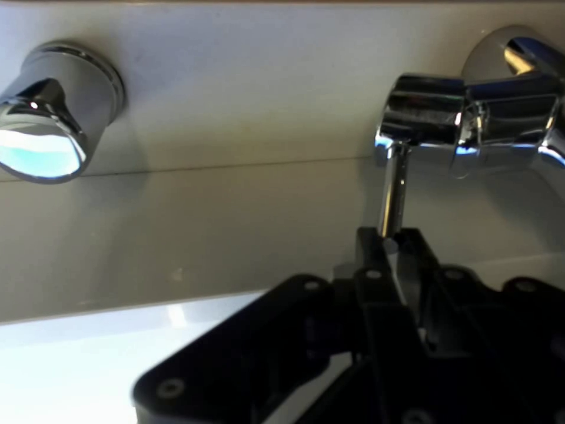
Work out how far the point at (65,146) is from the camera's viewpoint. I need it in inches. A rough figure will do. Answer in JSON.
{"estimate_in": 7}
I need to know: is the faucet handle at (395,191) nearer the camera than the point at (147,247) is? Answer in JSON.
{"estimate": true}
the point at (465,63) or the short chrome cap at (47,118) nearer to camera
Answer in JSON.
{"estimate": "short chrome cap at (47,118)"}
